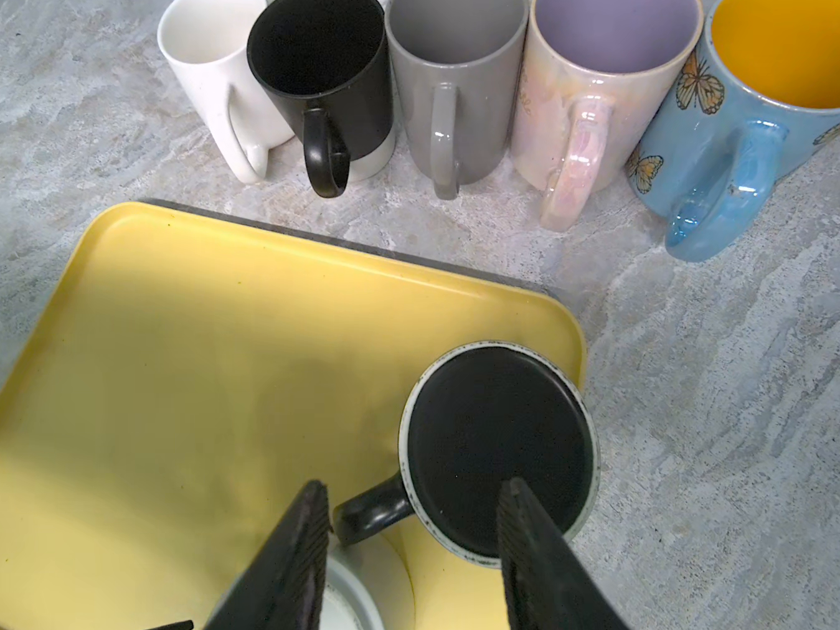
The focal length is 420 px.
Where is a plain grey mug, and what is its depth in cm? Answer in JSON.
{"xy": [456, 70], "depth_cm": 22.2}
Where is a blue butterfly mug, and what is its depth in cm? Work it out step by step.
Pixel: (702, 141)
Edge pixels: (695, 50), (803, 162)
Size in pixels = sqrt((803 - 695)^2 + (162 - 50)^2) = 156 px
Real size: about 7.6 cm
Depth = focal length * real size / size in pixels = 420 * 7.6 / 156 = 20.5 cm
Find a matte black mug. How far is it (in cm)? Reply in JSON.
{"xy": [497, 451], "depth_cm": 16.7}
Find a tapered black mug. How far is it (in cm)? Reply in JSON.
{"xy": [321, 63], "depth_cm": 31.0}
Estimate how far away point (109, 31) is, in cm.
43.5
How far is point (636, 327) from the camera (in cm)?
27.4
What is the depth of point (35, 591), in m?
0.255
